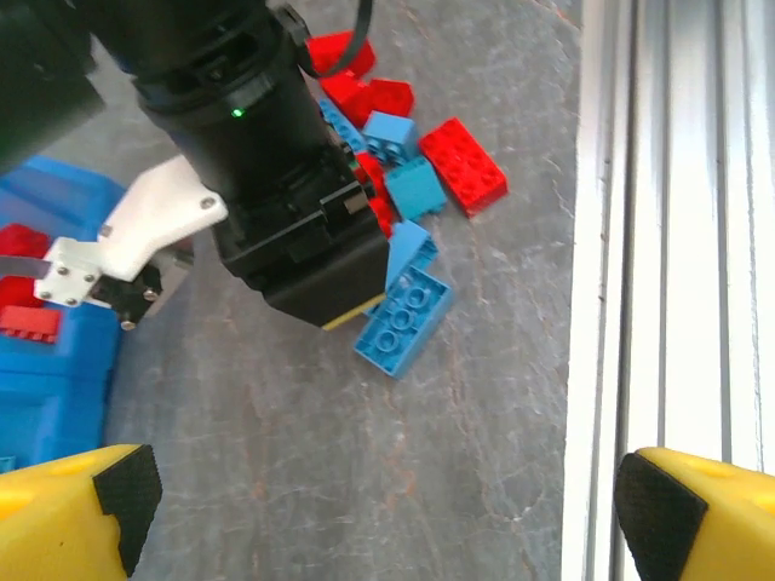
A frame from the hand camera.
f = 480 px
For someone facing the camera, would it be right to tell them the red lego at (x=30, y=323) is on their left compared to the red studs-up brick at (x=469, y=172)?
Answer: no
If the arm must grab whichever item is horizontally nearer the left edge of the image, which does it take, the red studs-up brick at (x=469, y=172) or the red lego at (x=30, y=323)?
Answer: the red lego
